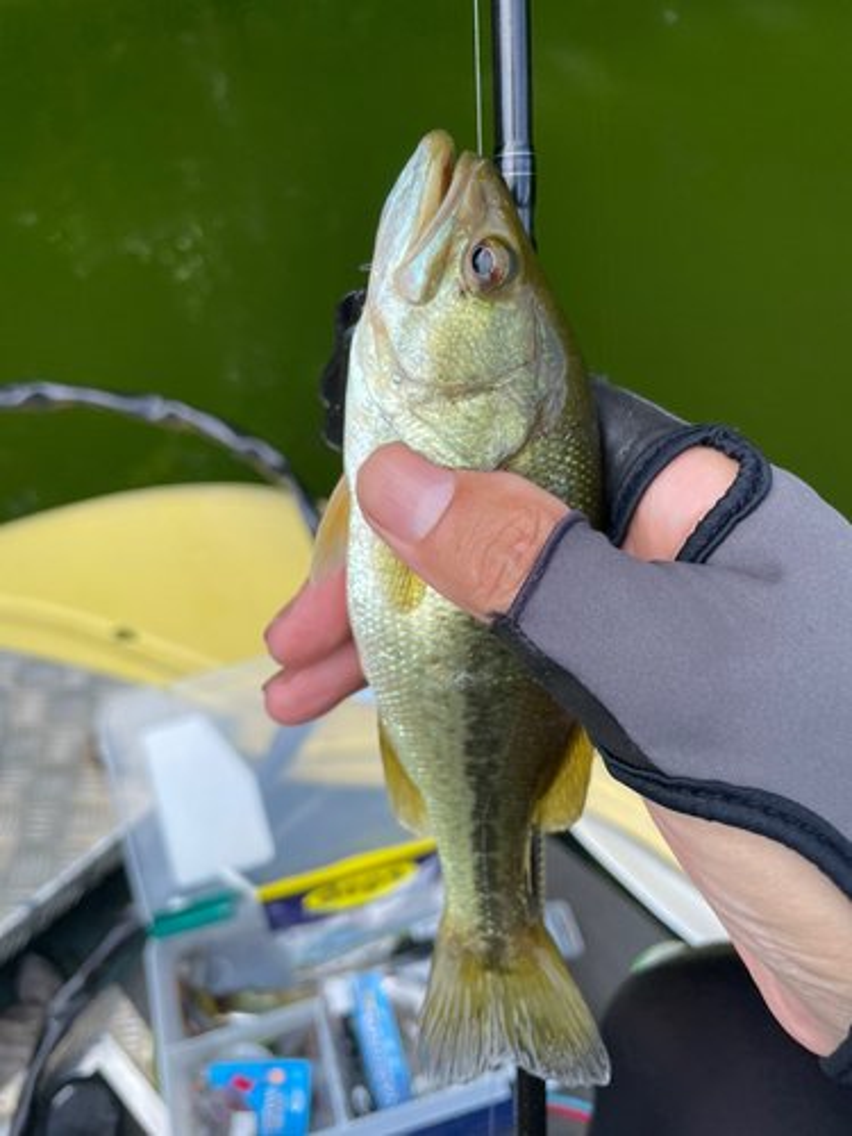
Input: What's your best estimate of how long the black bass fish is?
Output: About 253 millimeters.
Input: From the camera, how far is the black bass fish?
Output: I'd estimate 284 millimeters.
